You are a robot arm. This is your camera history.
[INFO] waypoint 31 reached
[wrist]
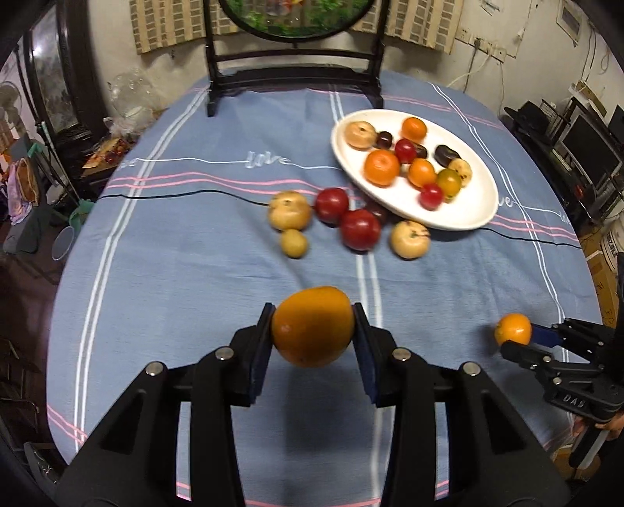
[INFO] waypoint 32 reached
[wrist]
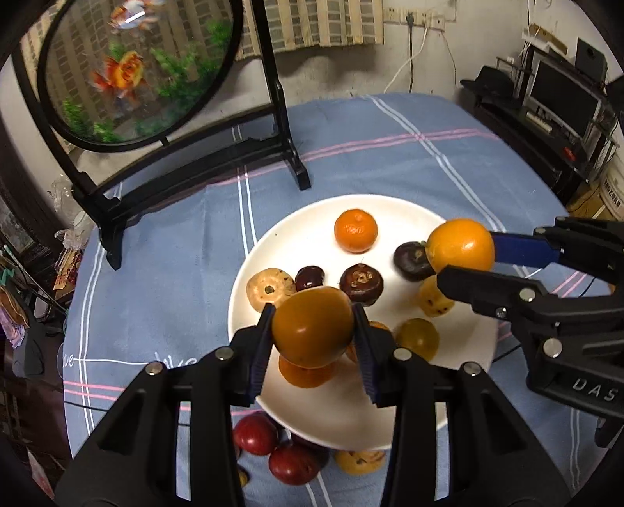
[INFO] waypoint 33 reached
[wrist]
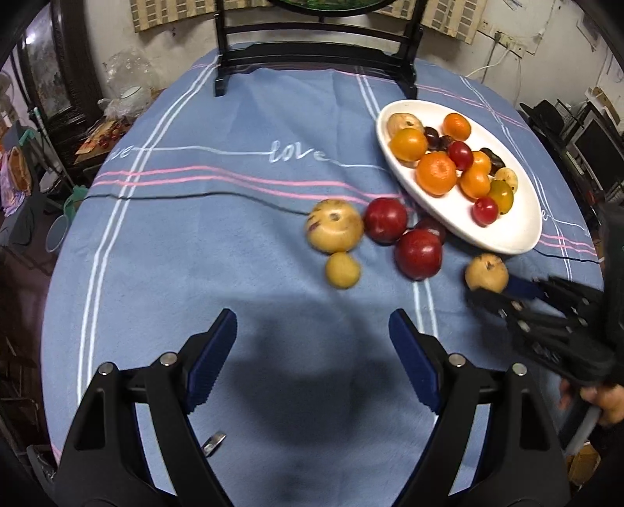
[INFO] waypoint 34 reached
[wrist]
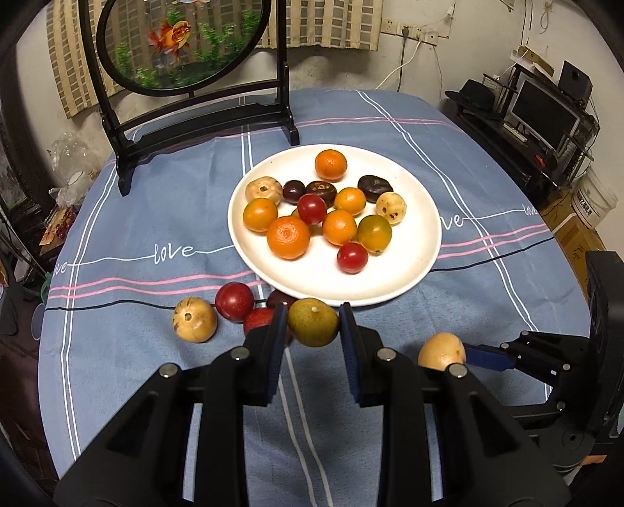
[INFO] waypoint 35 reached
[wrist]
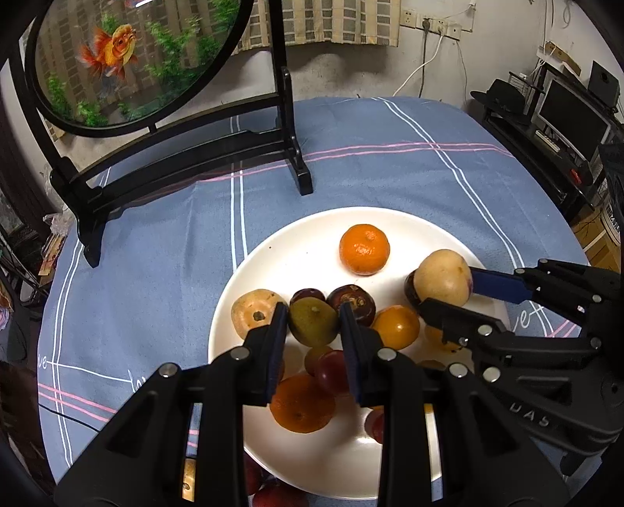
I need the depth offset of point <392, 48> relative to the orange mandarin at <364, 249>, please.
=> Approximately 18.6 inches
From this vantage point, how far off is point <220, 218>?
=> Approximately 10.8 inches
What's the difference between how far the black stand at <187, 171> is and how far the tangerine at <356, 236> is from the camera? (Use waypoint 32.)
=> Approximately 3.4 inches
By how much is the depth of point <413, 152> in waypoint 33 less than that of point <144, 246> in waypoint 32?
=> 3.5 inches
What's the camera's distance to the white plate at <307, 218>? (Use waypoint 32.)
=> Approximately 10.4 inches
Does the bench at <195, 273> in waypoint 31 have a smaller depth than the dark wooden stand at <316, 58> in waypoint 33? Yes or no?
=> Yes
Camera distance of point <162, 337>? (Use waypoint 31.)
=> Approximately 7.1 inches
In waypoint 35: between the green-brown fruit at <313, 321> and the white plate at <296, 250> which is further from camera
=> The white plate
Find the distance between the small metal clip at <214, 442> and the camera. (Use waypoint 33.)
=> Approximately 4.7 inches
